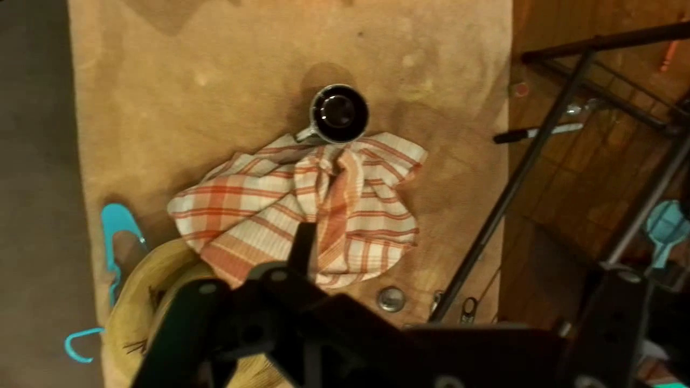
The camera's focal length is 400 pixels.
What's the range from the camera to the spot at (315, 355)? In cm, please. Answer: 9.7
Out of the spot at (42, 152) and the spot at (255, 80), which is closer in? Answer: spot at (255, 80)
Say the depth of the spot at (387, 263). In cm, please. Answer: 57.1
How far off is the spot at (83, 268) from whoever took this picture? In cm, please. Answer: 120.8
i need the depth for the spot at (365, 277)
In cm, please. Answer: 56.8
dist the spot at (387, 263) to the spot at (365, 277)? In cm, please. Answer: 3.8
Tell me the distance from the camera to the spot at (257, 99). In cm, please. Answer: 55.4
